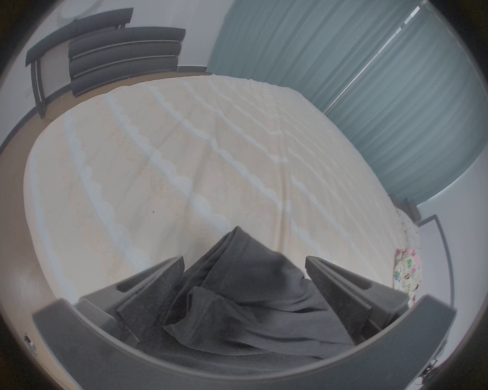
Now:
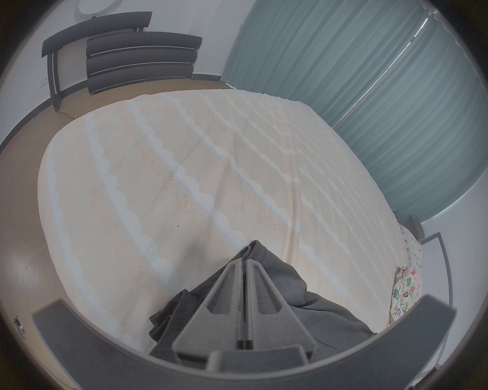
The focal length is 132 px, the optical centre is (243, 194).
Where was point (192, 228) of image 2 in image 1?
[168, 213]
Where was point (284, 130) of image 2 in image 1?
[270, 113]
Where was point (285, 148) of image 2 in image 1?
[272, 129]
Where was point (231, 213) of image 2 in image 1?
[212, 196]
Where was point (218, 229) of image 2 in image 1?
[198, 213]
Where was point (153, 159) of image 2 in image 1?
[129, 145]
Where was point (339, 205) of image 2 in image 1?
[333, 186]
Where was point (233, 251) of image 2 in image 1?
[215, 236]
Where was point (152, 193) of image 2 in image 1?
[126, 179]
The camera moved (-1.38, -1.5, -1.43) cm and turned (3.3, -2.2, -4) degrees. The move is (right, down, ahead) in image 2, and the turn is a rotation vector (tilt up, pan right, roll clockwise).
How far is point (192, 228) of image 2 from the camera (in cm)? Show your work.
Same point in image 1: (168, 213)
Lens distortion: too large to triangulate
Estimated depth ≈ 12.8 cm
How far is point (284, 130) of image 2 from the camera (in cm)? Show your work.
Same point in image 1: (270, 113)
Lens distortion: too large to triangulate
Estimated depth ≈ 34.5 cm
